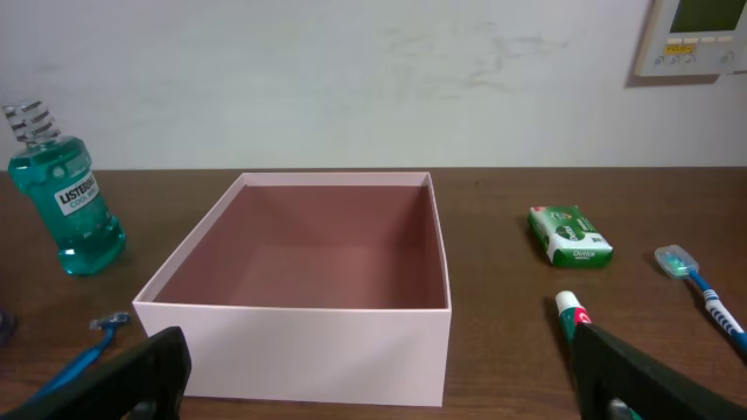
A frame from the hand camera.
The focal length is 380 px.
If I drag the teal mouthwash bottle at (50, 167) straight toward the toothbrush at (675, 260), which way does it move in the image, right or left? right
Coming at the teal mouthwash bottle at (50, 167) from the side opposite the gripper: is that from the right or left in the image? left
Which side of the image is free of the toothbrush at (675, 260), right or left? left
